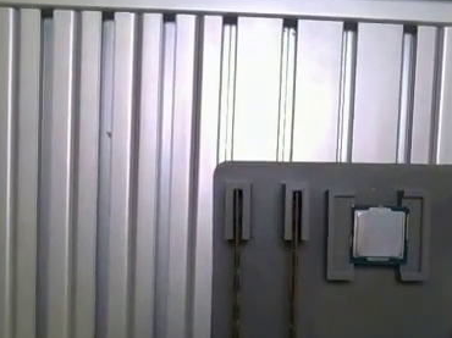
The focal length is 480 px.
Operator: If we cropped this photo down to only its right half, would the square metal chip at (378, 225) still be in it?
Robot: Yes.
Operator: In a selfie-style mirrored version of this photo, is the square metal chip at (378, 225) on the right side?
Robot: No.
